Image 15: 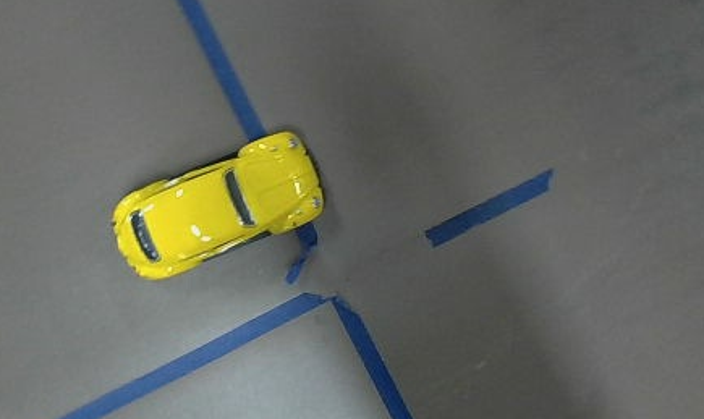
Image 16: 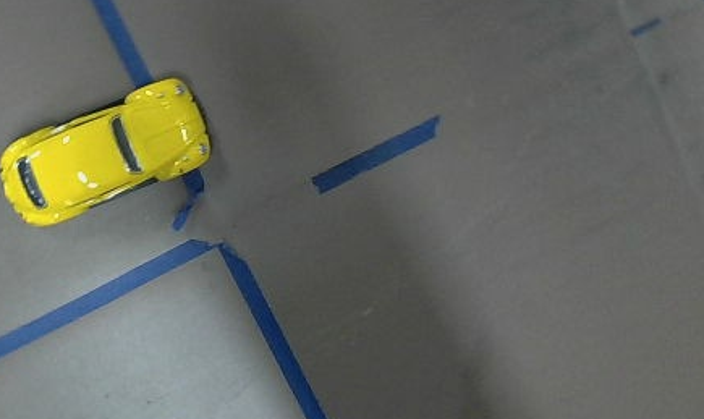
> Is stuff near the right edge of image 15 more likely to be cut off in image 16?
no
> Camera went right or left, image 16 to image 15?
left
